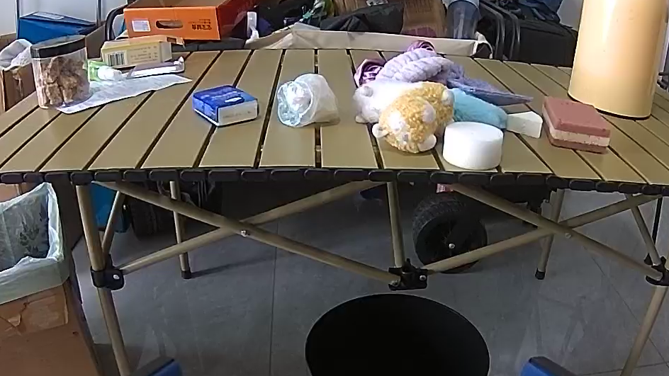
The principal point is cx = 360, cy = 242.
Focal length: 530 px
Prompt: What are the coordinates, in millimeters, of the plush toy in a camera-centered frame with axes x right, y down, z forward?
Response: [55, -116, 516]

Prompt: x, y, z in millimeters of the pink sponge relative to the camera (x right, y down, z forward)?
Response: [264, -129, 580]

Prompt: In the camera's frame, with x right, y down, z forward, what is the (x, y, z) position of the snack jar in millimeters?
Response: [-418, -225, 642]

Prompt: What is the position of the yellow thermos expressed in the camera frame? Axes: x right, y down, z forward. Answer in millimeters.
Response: [388, -312, 655]

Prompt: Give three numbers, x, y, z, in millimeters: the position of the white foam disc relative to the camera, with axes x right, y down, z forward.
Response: [115, -85, 510]

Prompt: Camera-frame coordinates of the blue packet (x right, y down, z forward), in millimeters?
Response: [-149, -145, 583]

